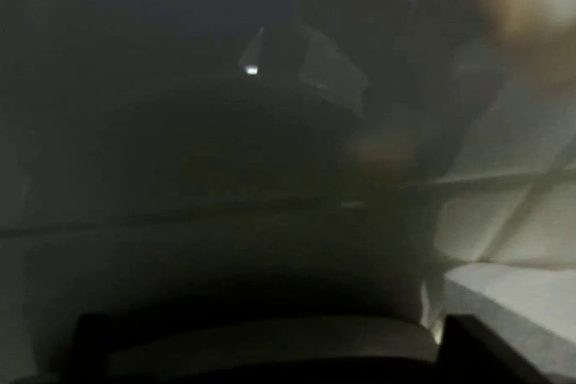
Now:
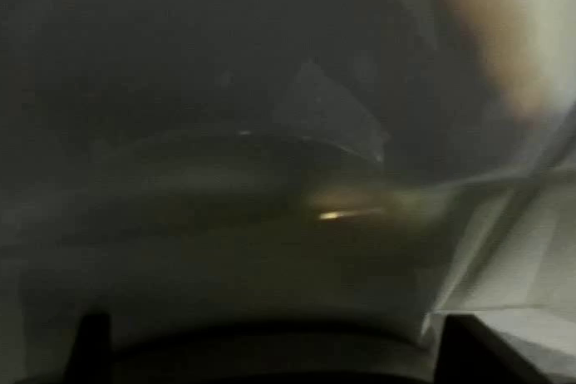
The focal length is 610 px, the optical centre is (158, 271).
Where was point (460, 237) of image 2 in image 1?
[477, 227]
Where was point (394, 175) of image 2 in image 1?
[427, 168]
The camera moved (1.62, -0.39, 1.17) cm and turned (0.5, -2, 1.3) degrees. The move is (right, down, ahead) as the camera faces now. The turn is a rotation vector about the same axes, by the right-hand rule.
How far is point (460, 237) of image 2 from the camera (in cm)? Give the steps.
In image 1: (477, 227)
Lens distortion: small
Corrected for the turn = (477, 227) rotated by (-0.5, 2, -1.3) degrees = (503, 224)
Parallax in x = 503 - 460 = 43 px
Pixels from centre = 503 - 158 = 345 px
Depth = (focal length * move right - pixels from centre * move ahead) / parallax = (610 * 1.62 - 345 * 1.17) / 43 = (988.2 - 403.65) / 43 = 584.55 / 43 = 13.6 cm
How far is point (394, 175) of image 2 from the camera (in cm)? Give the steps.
In image 1: (427, 168)
Lens distortion: small
Corrected for the turn = (427, 168) rotated by (-0.5, 2, -1.3) degrees = (450, 165)
Parallax in x = 450 - 394 = 56 px
Pixels from centre = 450 - 158 = 292 px
Depth = (focal length * move right - pixels from centre * move ahead) / parallax = (610 * 1.62 - 292 * 1.17) / 56 = (988.2 - 341.64) / 56 = 646.56 / 56 = 11.5 cm
